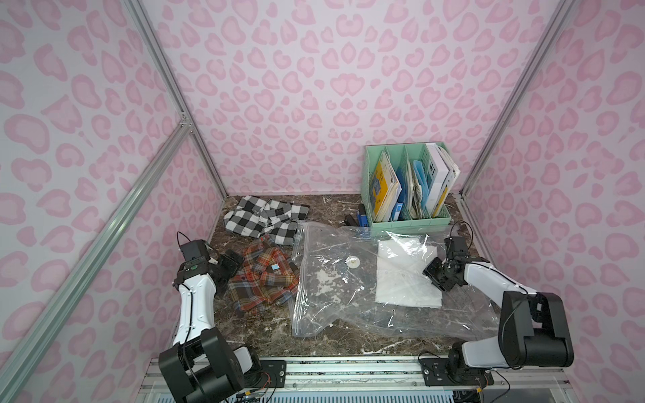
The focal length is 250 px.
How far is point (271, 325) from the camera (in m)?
0.846
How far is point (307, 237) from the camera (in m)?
0.871
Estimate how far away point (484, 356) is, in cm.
56.9
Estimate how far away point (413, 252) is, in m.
0.966
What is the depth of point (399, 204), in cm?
97.8
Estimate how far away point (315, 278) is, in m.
0.955
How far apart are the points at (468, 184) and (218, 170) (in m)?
1.190
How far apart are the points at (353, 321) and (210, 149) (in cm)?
90.0
